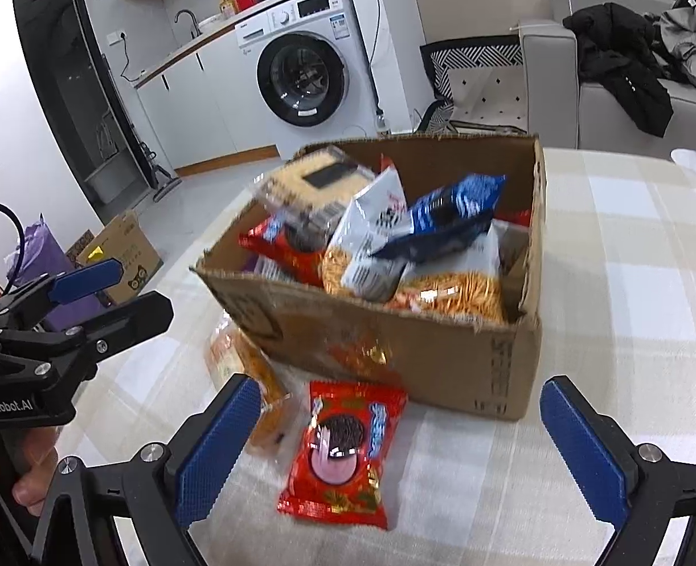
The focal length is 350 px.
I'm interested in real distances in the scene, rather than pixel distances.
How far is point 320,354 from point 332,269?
0.218 ft

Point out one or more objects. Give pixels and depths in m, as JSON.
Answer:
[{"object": "red cookie packet", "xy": [342, 452], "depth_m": 0.199}, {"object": "cardboard box", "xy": [441, 361], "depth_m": 0.177}]

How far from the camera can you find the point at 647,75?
74.2 cm

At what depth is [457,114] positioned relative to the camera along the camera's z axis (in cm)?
187.7

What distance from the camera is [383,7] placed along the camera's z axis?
4.102ft

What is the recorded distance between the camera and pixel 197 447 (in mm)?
74

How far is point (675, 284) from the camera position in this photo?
0.213m

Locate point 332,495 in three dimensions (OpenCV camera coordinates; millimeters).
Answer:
(-13, 129, 186)

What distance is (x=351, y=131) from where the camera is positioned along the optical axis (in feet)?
6.025

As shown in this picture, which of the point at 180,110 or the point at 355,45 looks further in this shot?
the point at 180,110

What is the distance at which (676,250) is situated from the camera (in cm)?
23.4

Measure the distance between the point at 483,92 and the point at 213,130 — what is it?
186.8 centimetres

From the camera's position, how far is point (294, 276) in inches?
9.71

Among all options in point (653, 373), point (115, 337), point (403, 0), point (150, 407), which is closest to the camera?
point (115, 337)

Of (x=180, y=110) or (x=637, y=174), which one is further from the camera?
(x=180, y=110)

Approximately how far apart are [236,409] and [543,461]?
0.189 metres

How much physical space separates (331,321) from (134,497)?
0.149 meters

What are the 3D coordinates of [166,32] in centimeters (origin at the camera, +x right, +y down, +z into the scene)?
(-172.0, -217.1, 219.1)
